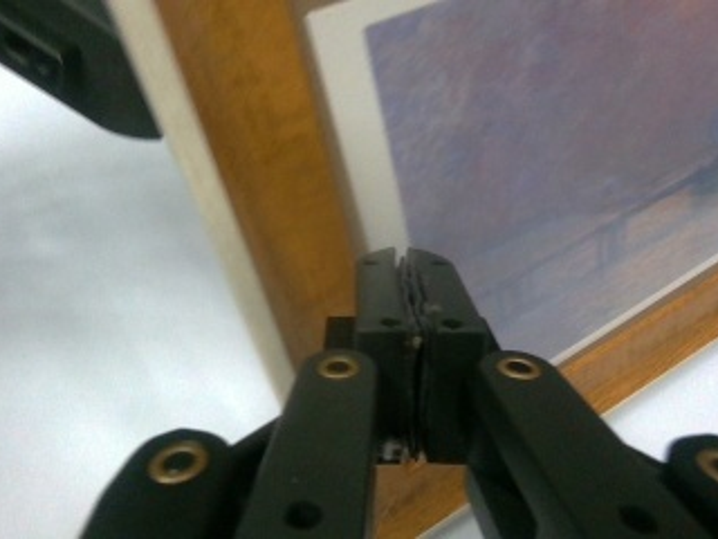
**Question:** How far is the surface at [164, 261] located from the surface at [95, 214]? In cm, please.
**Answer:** 5.5 centimeters

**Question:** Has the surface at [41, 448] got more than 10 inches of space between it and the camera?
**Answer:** no

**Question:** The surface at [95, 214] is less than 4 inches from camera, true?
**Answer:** no

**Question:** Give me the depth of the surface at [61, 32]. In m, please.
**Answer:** 0.102 meters

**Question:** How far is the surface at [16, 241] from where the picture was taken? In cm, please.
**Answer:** 24.6 centimeters

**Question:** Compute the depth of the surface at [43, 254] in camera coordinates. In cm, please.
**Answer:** 24.1 centimeters

